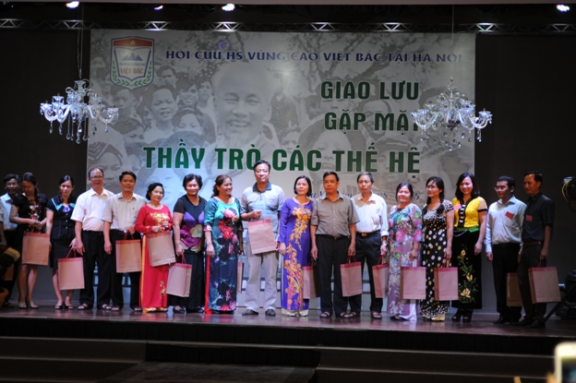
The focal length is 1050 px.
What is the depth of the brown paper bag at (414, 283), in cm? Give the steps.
Edges: (412, 266), (412, 300)
Actual size ≈ 37.5 cm
Size in pixels = 300 − 266 = 34 px
Distance = focal length × actual size ÷ size in pixels = 1050 × 37.5 ÷ 34 = 1158.1 cm
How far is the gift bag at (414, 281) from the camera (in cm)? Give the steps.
Edges: (413, 266), (413, 300)
Actual size ≈ 37.5 cm
Size in pixels = 300 − 266 = 34 px
Distance = focal length × actual size ÷ size in pixels = 1050 × 37.5 ÷ 34 = 1158.1 cm
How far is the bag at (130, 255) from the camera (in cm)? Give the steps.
Edges: (127, 233), (128, 272)
Actual size ≈ 45.2 cm
Size in pixels = √((128 − 127)² + (272 − 233)²) = 39 px
Distance = focal length × actual size ÷ size in pixels = 1050 × 45.2 ÷ 39 = 1216.9 cm
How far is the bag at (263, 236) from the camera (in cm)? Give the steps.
Edges: (259, 220), (264, 252)
Actual size ≈ 37.2 cm
Size in pixels = √((264 − 259)² + (252 − 220)²) = 32 px
Distance = focal length × actual size ÷ size in pixels = 1050 × 37.2 ÷ 32 = 1220.6 cm
